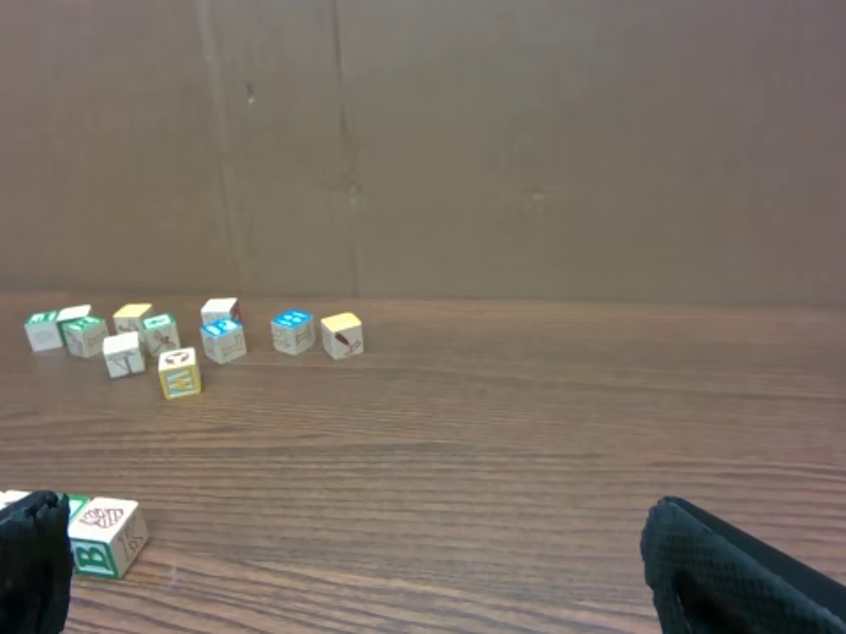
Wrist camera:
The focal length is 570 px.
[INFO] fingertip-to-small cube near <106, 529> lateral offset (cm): left by 14.7
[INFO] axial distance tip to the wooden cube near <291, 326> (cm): 40.6
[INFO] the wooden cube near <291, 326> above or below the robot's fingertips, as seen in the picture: above
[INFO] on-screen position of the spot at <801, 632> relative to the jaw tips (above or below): below
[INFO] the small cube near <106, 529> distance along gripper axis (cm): 16.4
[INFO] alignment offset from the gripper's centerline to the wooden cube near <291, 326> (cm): left by 7.6, down by 15.9
